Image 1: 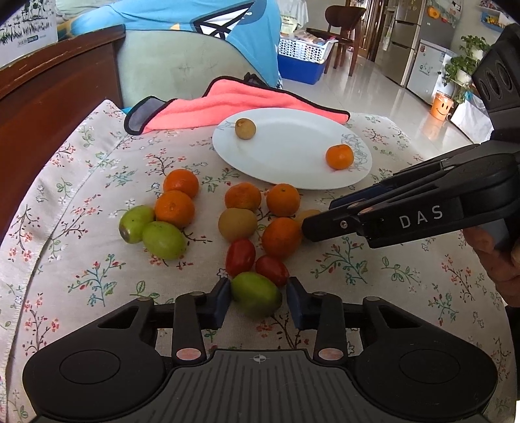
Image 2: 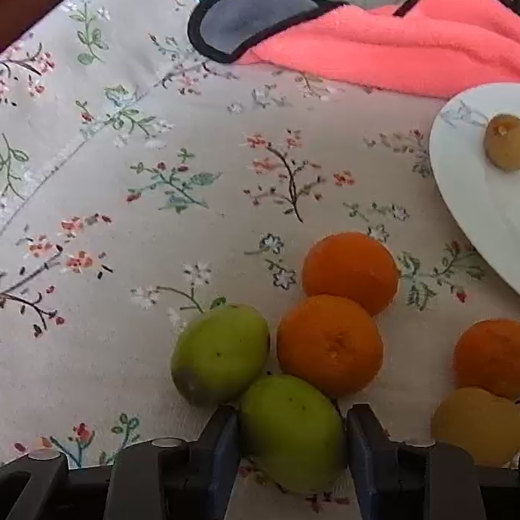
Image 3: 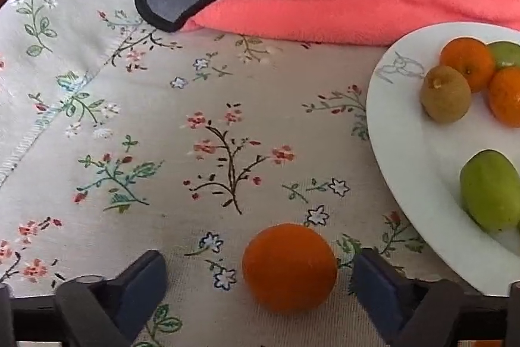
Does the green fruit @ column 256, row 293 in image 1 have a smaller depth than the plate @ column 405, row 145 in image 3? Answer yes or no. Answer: Yes.
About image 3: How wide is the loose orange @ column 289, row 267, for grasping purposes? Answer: 0.033 meters.
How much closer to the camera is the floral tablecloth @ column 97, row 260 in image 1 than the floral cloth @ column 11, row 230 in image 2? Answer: 0.041 meters.
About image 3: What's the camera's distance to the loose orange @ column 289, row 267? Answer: 0.145 meters.
